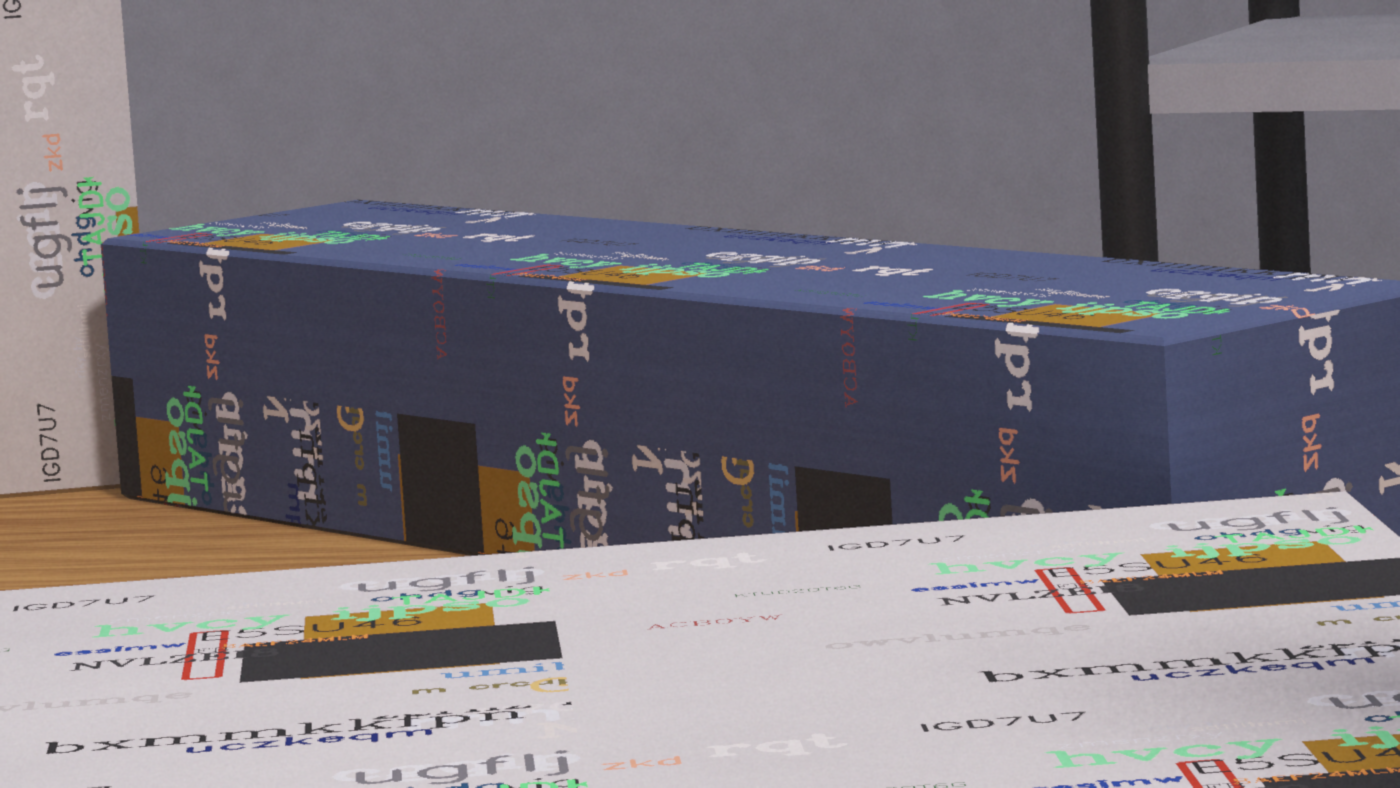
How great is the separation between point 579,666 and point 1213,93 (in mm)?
1291

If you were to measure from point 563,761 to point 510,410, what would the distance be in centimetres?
20.0

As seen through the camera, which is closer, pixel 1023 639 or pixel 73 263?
pixel 1023 639

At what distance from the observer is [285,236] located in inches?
26.50

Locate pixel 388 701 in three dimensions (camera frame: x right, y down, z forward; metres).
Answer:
(-0.030, 0.029, 0.450)

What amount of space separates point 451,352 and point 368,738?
0.638 feet

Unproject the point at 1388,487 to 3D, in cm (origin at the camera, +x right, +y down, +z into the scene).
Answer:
(8.0, 1.1, 55.4)

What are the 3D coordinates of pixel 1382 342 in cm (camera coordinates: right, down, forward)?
(7.9, -0.6, 55.1)

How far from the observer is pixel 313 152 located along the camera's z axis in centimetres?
389.3

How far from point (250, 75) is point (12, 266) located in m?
3.195

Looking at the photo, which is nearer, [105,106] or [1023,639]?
[1023,639]

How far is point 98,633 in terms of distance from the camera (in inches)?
19.30

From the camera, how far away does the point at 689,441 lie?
23.29 inches

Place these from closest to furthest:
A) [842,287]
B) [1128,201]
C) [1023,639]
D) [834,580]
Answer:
[1023,639] < [834,580] < [842,287] < [1128,201]

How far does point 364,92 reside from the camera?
3902 millimetres

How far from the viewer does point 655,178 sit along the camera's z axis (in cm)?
400.1

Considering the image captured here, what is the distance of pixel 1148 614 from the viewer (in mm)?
467

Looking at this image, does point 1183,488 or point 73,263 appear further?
point 73,263

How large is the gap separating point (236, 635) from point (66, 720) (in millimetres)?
37

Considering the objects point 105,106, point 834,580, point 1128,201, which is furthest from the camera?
point 1128,201

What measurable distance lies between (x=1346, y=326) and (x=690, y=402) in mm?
88

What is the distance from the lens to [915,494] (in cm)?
56.2

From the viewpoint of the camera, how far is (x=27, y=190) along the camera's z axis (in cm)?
69.1
